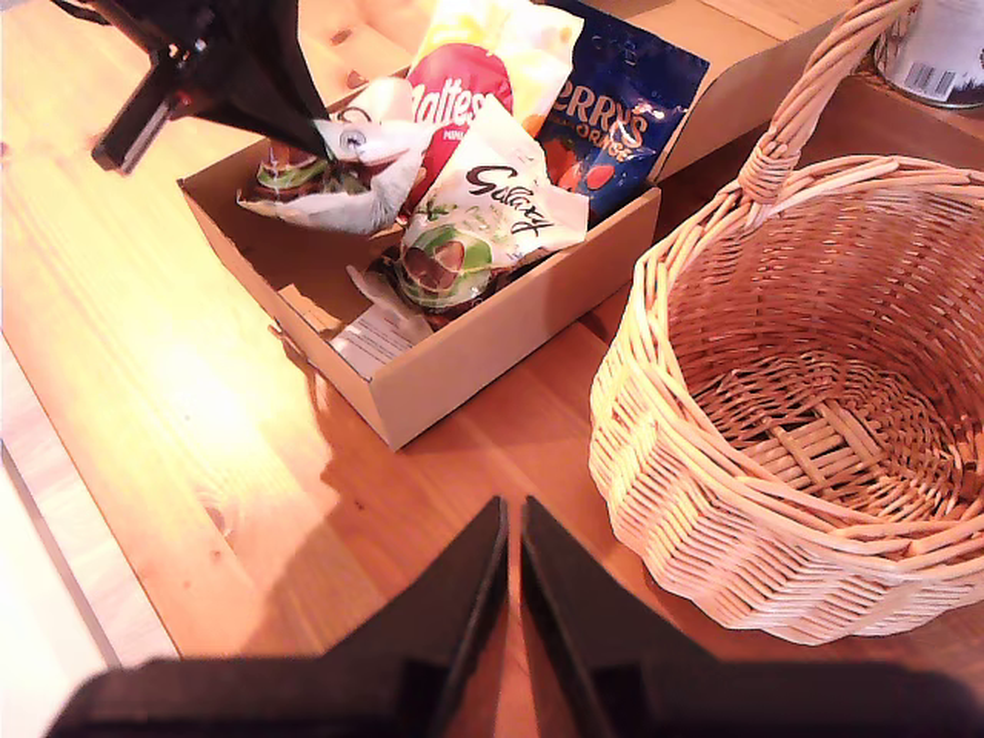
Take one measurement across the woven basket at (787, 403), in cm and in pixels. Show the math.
Actual size ≈ 21.5 cm
Edge pixels: (787, 96), (787, 638)
Apparent size = 638 - 96 = 542 px
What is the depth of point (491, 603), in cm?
9.8
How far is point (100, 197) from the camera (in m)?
0.512
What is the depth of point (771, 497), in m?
0.228
